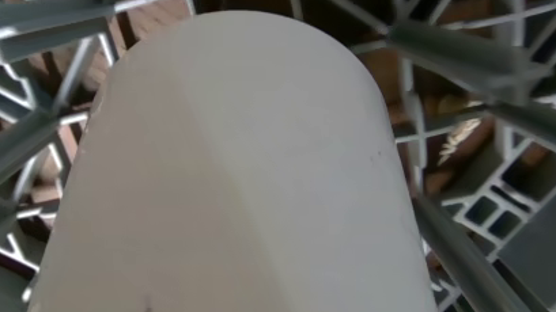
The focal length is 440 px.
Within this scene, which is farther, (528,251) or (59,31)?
(528,251)

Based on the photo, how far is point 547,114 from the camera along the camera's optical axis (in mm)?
168

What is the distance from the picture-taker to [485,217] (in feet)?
0.701

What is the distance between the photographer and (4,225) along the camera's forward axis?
7.28 inches

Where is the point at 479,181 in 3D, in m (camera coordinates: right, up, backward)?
(0.089, -0.011, -0.209)

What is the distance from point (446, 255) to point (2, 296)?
0.211 metres

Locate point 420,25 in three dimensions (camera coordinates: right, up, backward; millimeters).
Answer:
(49, 45, -160)

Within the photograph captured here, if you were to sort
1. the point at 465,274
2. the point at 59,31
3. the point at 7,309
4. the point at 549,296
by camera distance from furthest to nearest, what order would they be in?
the point at 7,309
the point at 549,296
the point at 465,274
the point at 59,31

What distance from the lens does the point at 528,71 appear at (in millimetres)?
107

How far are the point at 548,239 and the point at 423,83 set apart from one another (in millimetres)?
85

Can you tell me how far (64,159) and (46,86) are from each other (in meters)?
0.033

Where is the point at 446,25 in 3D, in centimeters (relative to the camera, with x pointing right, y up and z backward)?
(6.5, 5.1, -18.1)

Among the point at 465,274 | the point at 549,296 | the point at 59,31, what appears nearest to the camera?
the point at 59,31

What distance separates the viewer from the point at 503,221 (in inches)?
8.52

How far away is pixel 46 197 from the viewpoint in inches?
8.13

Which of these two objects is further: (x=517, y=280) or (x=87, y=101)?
(x=517, y=280)

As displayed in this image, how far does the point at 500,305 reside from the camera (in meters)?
0.141

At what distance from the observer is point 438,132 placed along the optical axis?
0.186 meters

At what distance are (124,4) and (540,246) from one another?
20.1cm

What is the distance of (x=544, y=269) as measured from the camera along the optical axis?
0.639 ft

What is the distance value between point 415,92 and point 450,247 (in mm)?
65

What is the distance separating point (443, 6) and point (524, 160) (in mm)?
86
